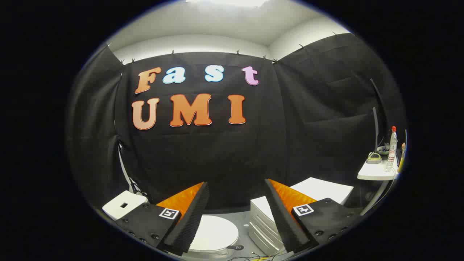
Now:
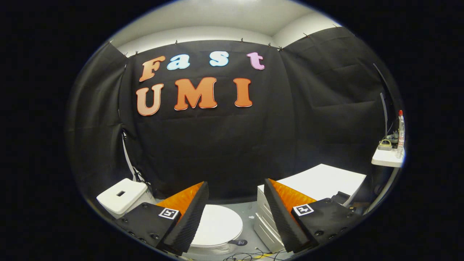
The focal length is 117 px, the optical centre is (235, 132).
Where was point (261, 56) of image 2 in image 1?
[256, 70]
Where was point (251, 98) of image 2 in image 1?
[244, 115]
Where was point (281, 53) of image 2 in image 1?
[275, 66]
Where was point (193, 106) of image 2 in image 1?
[188, 123]
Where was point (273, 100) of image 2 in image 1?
[266, 116]
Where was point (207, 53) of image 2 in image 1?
[203, 67]
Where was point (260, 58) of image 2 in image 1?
[254, 72]
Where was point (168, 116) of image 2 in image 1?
[163, 132]
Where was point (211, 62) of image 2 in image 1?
[206, 77]
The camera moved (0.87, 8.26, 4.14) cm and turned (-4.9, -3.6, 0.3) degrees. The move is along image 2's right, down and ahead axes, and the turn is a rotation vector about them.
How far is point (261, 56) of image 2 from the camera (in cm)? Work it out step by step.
Match in image 1: (256, 70)
Lens distortion: too large to triangulate
Estimated depth ≈ 103.0 cm
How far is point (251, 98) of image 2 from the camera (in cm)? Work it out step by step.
Match in image 1: (244, 115)
Lens distortion: too large to triangulate
Estimated depth ≈ 108.1 cm
